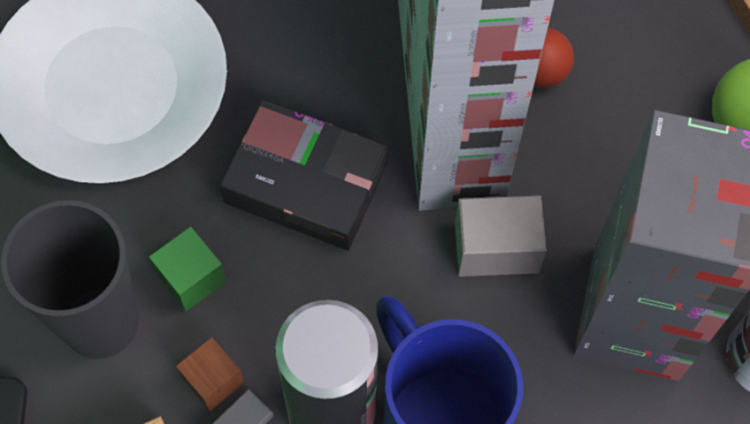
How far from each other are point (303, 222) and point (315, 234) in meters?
0.02

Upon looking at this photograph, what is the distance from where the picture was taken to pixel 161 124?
0.91m

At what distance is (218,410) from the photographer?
842 mm

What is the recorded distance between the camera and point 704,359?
2.809 feet

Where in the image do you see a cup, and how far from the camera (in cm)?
(72, 275), 84.0 cm

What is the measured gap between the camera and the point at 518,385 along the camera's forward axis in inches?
29.38

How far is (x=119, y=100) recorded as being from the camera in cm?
91.7

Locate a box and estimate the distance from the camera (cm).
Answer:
(305, 174), 87.0 cm

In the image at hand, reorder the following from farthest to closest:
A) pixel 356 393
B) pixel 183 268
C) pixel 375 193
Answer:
pixel 375 193, pixel 183 268, pixel 356 393

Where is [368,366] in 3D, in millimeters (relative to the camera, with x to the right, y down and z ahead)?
(-3, 79, 716)

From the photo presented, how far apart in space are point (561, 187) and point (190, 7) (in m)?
0.27

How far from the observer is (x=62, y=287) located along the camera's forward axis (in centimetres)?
84.0

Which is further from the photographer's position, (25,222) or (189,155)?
(189,155)

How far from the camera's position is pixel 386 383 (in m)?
0.75

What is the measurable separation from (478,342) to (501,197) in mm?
112

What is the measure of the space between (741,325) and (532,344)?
12.5cm

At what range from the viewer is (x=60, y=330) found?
2.566 feet

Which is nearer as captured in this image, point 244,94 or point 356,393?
point 356,393

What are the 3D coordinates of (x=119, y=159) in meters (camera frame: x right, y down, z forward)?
(-0.163, -0.034, 0.892)
